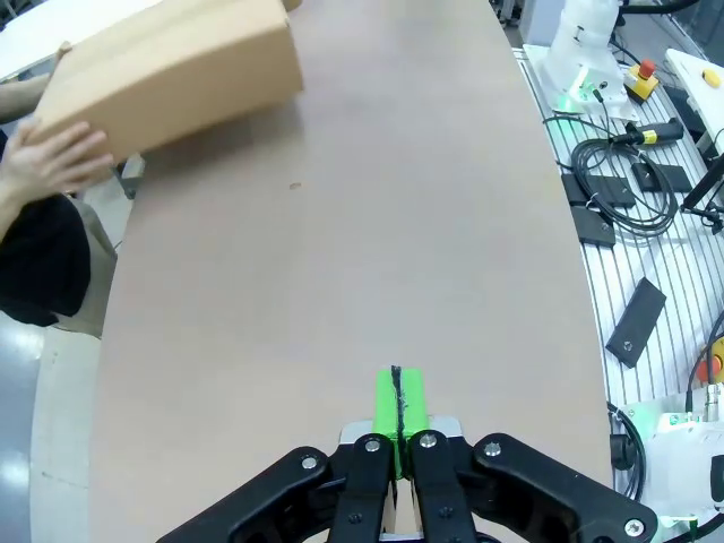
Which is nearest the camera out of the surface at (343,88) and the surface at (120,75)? The surface at (120,75)
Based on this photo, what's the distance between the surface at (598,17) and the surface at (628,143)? Approx. 26.2 cm
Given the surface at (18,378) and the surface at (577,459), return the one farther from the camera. The surface at (18,378)
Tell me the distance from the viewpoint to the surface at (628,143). Approx. 67.7 cm
